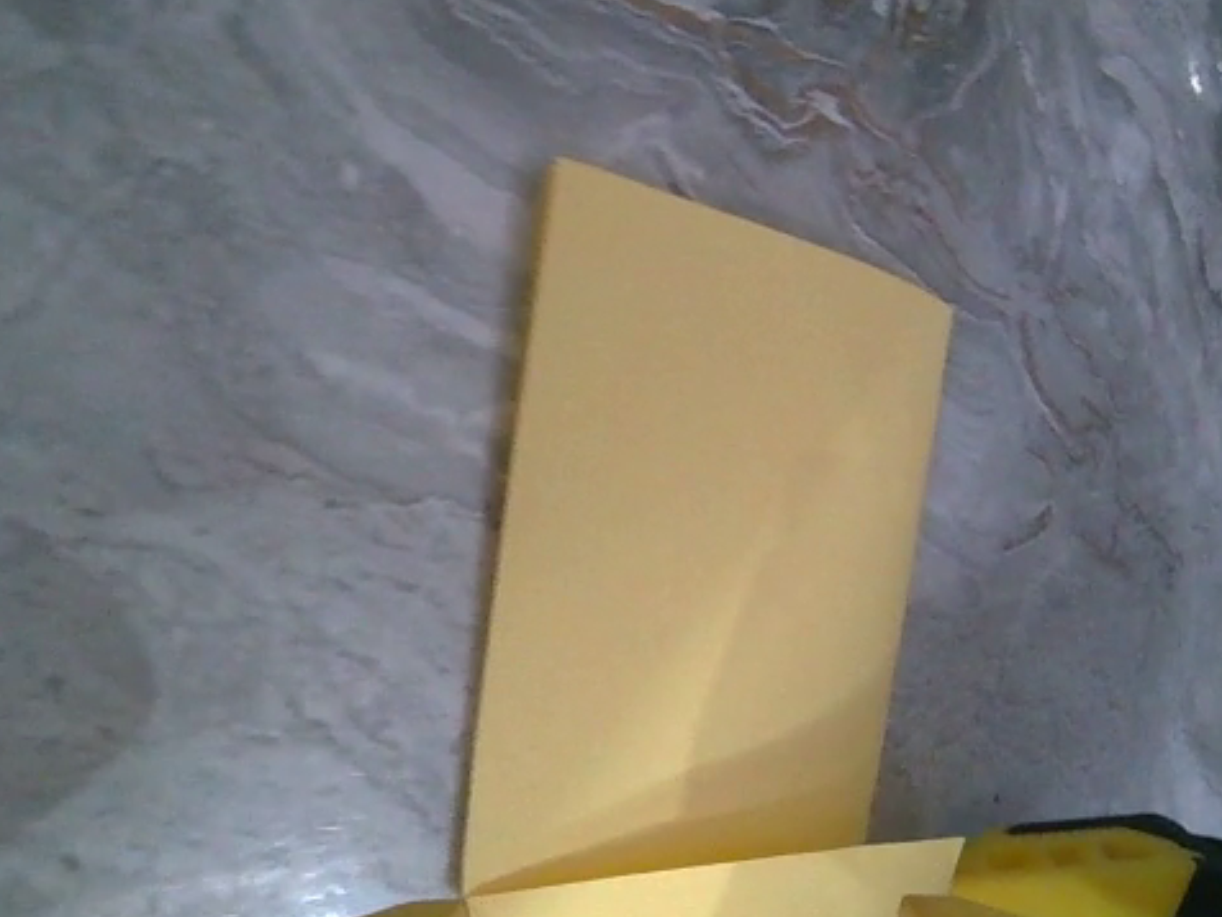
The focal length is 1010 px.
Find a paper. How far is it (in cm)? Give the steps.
Pixel: (732, 384)
Endpoints: (664, 867), (752, 226)
Apparent span = sqrt((752 - 664)^2 + (867 - 226)^2) = 647 px
True span ≈ 10.0 cm
Distance from the camera = focal length * true span / apparent span = 1010 * 10.0 / 647 = 15.6 cm
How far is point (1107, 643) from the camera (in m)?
0.283
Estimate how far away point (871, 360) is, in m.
0.176
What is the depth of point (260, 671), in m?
0.108
